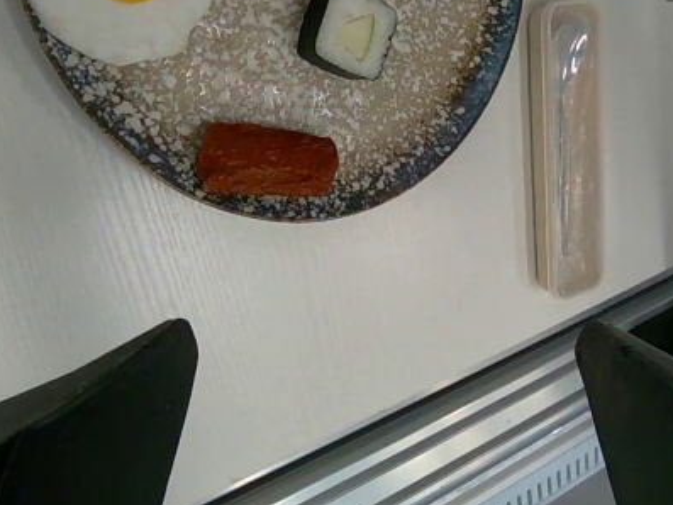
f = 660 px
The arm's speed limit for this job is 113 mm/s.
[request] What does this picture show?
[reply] A gripper's two dark fingers are over a white table that holds a speckled plate of food and a long, narrow case with a clear lid.
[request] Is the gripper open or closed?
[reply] It is open.
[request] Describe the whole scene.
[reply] A speckled plate with a dark rim sits on a white surface, holding a fried egg, a sushi roll and a reddish-brown sausage-like piece. To the right of the plate is a long beige case with a clear lid. Two dark gripper fingers reach in from the bottom corners, and a metal rail runs along the edge of the table.
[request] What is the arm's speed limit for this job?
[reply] The arm's speed limit is 113 mm/s.
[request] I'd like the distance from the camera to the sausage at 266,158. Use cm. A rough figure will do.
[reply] 33 cm.
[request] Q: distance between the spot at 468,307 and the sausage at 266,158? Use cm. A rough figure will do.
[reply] 19 cm.
